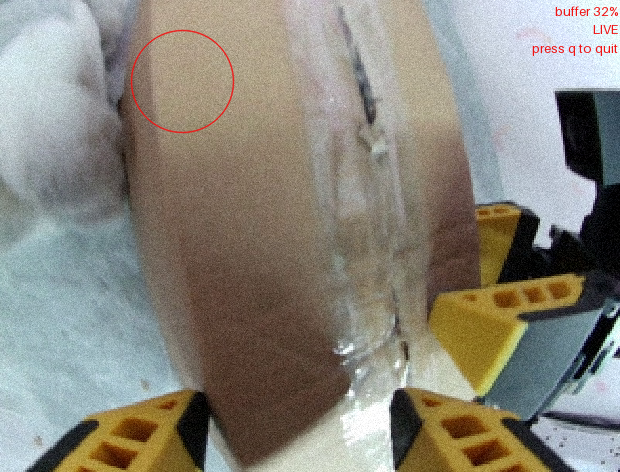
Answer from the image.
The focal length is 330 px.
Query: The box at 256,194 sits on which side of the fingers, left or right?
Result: Hmm, left.
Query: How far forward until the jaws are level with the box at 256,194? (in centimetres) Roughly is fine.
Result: 2 centimeters or so.
